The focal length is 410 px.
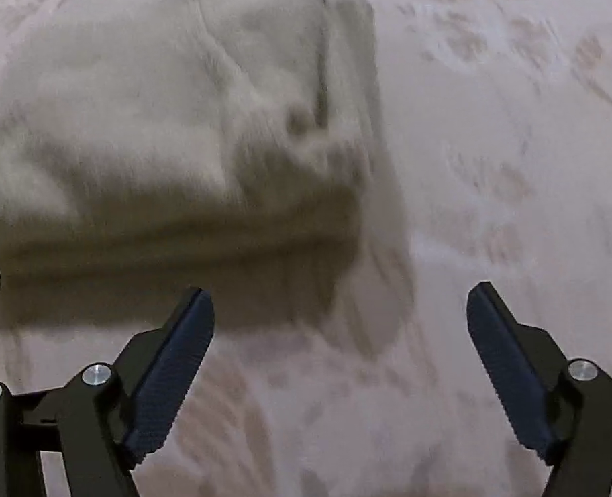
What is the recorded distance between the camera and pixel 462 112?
219 mm

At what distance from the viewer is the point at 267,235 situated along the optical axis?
0.184m

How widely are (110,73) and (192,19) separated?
5.4 cm

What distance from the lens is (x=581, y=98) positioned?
0.682 ft

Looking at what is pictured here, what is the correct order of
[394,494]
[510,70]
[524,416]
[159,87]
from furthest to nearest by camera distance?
1. [510,70]
2. [159,87]
3. [394,494]
4. [524,416]

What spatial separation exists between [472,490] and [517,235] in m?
0.121

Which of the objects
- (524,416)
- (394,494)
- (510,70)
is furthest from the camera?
(510,70)

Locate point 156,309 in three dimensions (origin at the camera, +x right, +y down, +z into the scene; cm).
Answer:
(-7.5, 3.2, 19.7)

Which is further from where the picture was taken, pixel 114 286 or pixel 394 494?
pixel 114 286

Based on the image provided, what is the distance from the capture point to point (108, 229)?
181 mm

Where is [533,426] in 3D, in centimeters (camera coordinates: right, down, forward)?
(4.5, 3.9, 7.0)

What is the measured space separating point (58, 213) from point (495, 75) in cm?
26.7

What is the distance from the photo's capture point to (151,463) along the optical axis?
0.166 meters

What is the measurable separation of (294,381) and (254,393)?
19 mm

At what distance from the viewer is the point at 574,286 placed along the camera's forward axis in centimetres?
16.5

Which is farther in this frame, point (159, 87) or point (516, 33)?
point (516, 33)

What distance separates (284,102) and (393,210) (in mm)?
80

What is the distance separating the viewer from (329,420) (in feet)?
0.538

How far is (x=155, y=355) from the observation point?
0.292 ft

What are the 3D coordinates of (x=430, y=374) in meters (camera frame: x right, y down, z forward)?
(0.051, 0.055, 0.164)

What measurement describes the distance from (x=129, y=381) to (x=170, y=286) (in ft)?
0.408

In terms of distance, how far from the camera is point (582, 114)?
8.01 inches

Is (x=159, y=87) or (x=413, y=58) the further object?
(x=413, y=58)
